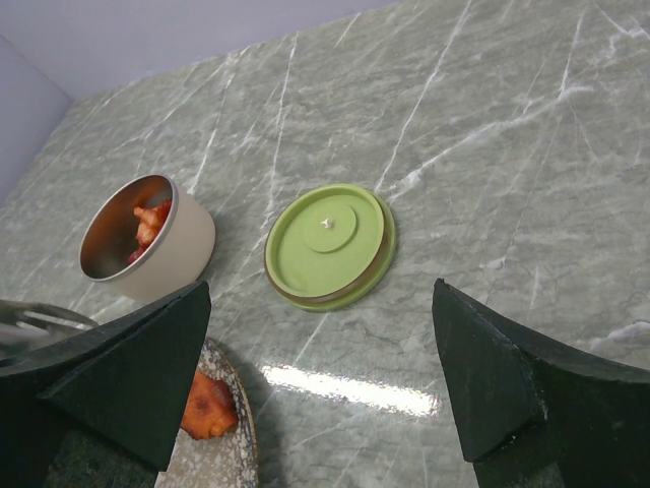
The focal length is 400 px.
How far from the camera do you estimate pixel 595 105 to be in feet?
0.97

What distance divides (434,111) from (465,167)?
76mm

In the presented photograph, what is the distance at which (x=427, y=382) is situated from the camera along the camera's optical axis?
0.25m

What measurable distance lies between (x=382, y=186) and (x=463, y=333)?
24.4 cm

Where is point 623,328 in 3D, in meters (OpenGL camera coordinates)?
(0.161, -0.048, -0.219)

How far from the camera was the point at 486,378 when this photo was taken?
0.09 m

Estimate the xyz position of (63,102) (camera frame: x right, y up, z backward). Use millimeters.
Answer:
(-551, 286, -807)

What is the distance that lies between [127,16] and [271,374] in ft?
1.97

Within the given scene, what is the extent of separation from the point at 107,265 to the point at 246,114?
23.9cm

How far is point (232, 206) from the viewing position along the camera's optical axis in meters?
0.41

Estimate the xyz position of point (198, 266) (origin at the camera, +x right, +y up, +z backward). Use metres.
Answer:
(-0.125, -0.023, -0.371)

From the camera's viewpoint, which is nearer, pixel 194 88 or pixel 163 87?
pixel 194 88

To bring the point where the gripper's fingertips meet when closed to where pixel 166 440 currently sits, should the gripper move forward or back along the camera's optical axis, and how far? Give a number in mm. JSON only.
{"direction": "back", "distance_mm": 38}

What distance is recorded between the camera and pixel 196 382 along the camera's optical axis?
290 millimetres

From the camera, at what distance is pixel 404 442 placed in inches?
9.33

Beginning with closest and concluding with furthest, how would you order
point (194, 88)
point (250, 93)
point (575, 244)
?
point (575, 244), point (250, 93), point (194, 88)

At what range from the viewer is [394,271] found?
29.7 cm

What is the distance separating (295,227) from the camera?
352mm

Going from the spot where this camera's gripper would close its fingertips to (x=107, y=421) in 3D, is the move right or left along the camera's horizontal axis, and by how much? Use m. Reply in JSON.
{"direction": "left", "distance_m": 0.042}

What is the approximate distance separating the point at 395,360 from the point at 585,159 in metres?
0.19

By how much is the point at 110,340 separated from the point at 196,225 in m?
0.29

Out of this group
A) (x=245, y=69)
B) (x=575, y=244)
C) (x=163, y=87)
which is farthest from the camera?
(x=163, y=87)

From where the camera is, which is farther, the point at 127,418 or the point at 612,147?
the point at 612,147

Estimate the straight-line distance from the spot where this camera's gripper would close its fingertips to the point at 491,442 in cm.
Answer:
7.7

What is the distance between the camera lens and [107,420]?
0.273 ft

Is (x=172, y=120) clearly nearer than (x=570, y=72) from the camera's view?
No

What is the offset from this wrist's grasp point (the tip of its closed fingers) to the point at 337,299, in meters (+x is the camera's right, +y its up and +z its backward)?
(0.009, -0.024, -0.147)
